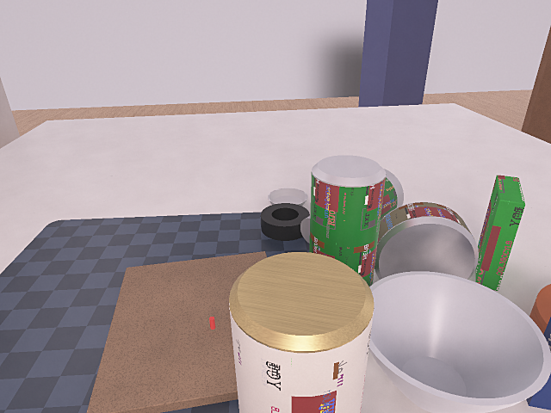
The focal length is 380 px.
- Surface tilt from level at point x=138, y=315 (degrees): 0°
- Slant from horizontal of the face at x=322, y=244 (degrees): 90°
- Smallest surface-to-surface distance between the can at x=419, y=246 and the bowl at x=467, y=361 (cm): 3cm
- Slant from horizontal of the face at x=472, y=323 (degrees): 59°
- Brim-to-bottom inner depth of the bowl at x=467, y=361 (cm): 5cm
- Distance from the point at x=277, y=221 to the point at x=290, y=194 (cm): 10cm
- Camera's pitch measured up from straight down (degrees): 63°
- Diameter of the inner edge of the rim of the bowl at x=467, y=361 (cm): 10cm
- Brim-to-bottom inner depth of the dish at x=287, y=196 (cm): 1cm
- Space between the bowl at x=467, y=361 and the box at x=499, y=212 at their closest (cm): 8cm
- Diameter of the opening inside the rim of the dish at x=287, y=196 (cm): 5cm
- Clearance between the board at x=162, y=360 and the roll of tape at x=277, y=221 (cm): 4cm
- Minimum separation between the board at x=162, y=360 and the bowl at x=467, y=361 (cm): 5cm
